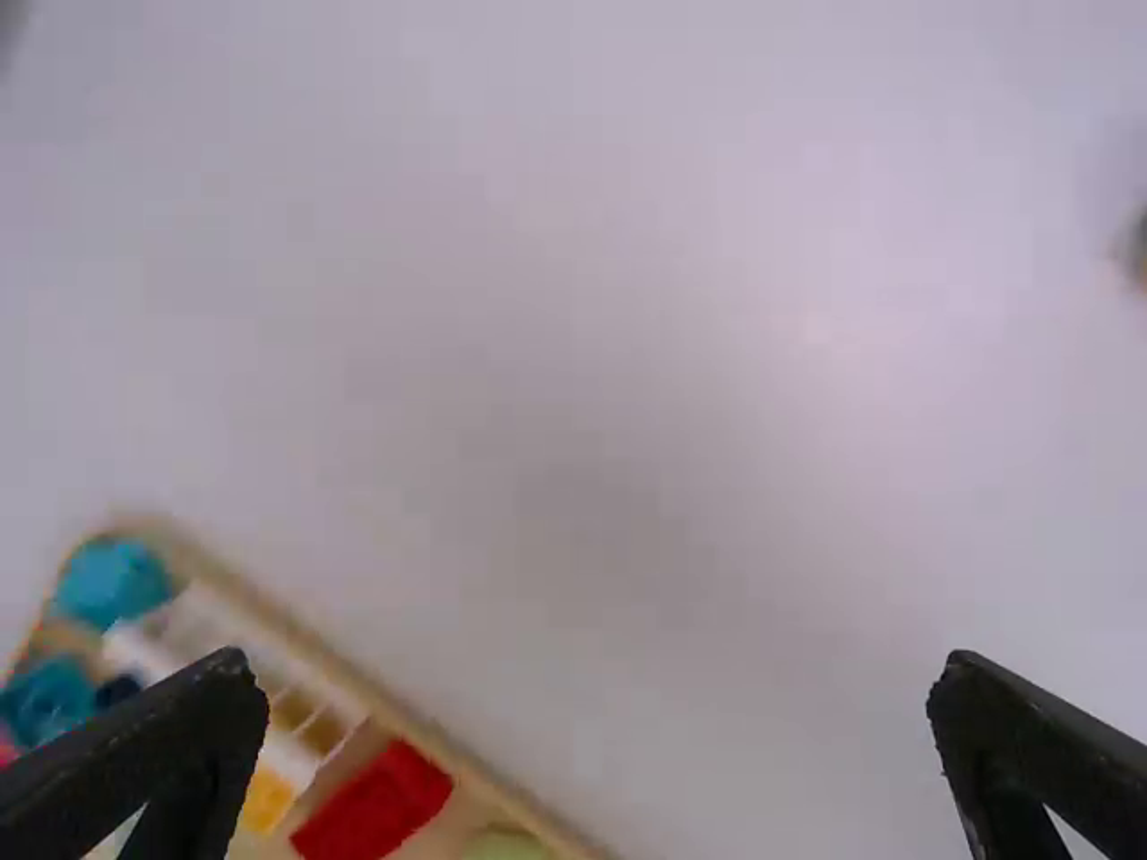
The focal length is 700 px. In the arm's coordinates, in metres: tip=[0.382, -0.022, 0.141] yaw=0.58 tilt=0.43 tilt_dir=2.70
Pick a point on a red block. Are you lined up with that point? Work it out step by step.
Red block: at (400, 792)
Where the gripper would land: (699, 490)
Offset right in the picture ≈ -0.112 m
Offset up in the picture ≈ -0.120 m
Picture right, in the arm's axes = (cos(yaw), sin(yaw)) = (cos(0.58), sin(0.58)) = (0.836, 0.548)
Picture up, in the arm's axes = (-sin(yaw), cos(yaw)) = (-0.548, 0.836)
Move = offset right × picture right + offset up × picture up = -0.112 × (0.836, 0.548) + (-0.120) × (-0.548, 0.836) = (-0.028, -0.162) m
Goal = tip + move = (0.382, -0.022) + (-0.028, -0.162) = (0.354, -0.184) m
Length of the move = √((-0.028)² + (-0.162)²) = 0.164 m
Lined up (within 0.02 m)? 0.164 ≥ 0.02, so no
